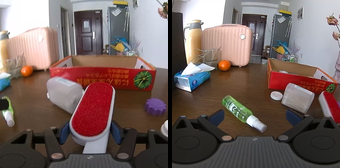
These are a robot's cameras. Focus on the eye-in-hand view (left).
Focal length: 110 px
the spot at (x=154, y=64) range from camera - 120.1 cm
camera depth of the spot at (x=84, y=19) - 418.9 cm
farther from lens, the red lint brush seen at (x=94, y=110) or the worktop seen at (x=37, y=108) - The worktop
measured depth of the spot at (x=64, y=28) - 374.6 cm
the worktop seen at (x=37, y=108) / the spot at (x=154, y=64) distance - 140.9 cm
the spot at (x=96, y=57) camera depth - 51.9 cm
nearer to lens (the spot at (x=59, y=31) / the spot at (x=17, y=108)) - The spot at (x=17, y=108)
